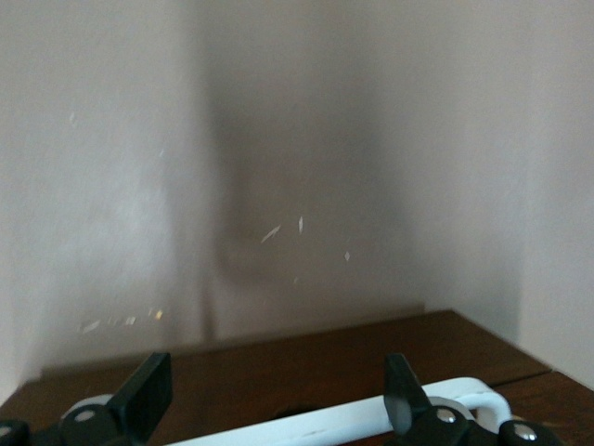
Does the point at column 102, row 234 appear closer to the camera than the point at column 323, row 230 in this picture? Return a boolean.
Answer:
True
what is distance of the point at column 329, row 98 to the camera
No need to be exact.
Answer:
I'd estimate 27 centimetres.
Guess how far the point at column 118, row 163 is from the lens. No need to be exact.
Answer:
Close to 24 centimetres.
